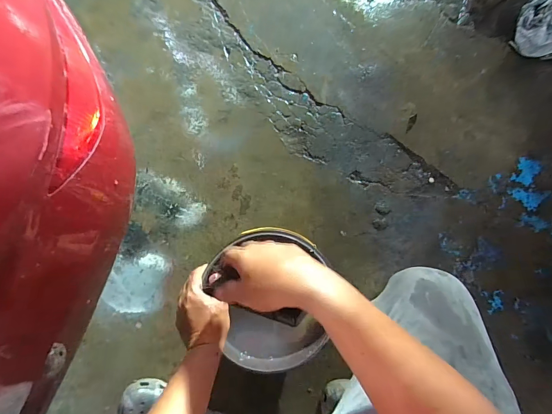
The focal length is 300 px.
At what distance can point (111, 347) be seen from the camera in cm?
71.8

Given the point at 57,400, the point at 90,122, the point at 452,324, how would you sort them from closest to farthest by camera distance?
the point at 90,122 → the point at 452,324 → the point at 57,400

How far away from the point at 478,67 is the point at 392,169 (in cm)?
36.4

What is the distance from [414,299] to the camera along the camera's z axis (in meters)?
0.424

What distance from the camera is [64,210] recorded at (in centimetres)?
30.1

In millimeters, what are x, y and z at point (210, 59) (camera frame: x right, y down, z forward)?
(-163, -371, 768)

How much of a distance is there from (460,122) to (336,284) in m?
0.665

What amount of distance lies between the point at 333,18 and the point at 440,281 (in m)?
0.697

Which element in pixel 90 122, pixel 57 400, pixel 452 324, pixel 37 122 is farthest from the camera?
pixel 57 400

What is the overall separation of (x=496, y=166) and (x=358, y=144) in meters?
0.360

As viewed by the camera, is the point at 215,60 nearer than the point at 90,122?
No

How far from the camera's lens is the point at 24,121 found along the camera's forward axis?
22.8cm

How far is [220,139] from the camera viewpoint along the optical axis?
0.751 meters

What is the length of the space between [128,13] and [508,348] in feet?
4.281

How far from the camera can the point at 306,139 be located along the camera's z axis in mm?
752

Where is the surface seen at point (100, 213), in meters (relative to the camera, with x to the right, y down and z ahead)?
(-0.201, 0.007, 0.359)

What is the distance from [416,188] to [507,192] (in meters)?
0.235

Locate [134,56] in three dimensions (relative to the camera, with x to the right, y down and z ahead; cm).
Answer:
(-34.8, -37.2, 76.0)

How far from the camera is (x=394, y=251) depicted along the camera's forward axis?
0.742 meters

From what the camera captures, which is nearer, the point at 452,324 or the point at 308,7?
the point at 452,324

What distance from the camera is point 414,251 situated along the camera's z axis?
2.421 ft

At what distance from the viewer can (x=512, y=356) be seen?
78.4 centimetres

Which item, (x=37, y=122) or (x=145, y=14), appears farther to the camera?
(x=145, y=14)
